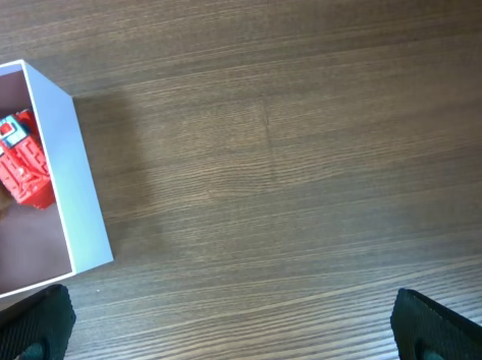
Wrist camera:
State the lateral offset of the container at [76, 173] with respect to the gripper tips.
left: 16 centimetres
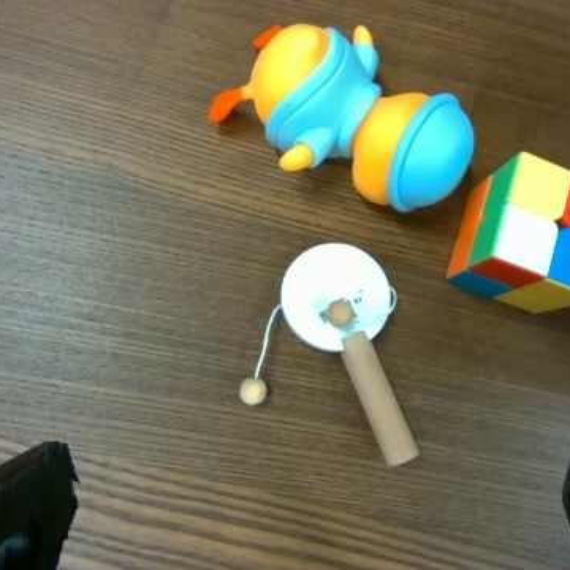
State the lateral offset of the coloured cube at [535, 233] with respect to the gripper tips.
right: 9 centimetres
